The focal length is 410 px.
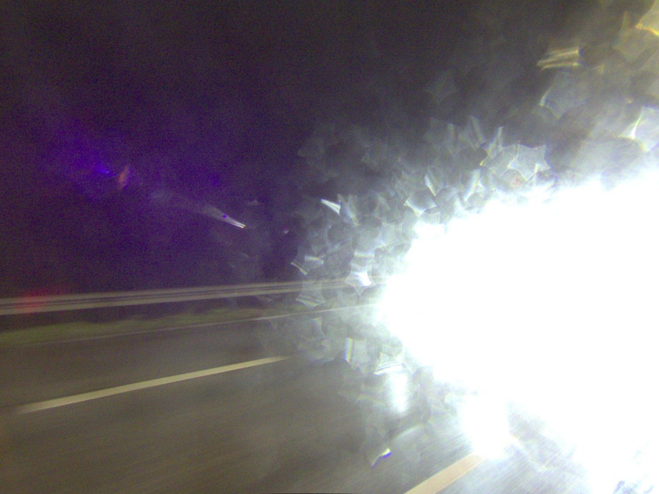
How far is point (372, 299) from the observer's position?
1275 cm

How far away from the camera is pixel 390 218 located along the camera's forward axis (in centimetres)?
2236

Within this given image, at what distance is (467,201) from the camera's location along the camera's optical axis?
2606 cm

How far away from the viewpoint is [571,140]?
4373 centimetres

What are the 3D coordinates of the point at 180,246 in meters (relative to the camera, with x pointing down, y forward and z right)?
(-0.02, 15.23, -5.64)

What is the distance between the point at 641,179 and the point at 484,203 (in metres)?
28.5

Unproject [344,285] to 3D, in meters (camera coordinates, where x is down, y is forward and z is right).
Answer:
(1.11, 12.32, 0.45)

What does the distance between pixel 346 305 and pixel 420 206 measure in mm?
13251

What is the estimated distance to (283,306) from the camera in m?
10.9

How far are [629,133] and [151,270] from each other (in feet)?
160

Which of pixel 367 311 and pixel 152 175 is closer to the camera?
pixel 367 311

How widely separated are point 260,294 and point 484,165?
60.9 feet

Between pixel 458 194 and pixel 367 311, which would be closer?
pixel 367 311

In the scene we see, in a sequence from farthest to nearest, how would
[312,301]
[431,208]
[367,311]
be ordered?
[431,208]
[367,311]
[312,301]

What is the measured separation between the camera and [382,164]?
89.5ft

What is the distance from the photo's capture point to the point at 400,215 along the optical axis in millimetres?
21107

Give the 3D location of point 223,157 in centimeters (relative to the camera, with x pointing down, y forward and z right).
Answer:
(-571, 2691, -707)

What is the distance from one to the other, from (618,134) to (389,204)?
35.0 meters

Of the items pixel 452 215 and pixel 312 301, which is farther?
pixel 452 215

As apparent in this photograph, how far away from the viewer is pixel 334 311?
1151 centimetres

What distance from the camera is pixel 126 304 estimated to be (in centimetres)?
852

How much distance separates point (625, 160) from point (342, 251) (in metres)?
38.7

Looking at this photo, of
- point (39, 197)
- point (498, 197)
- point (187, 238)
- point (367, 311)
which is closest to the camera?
point (367, 311)
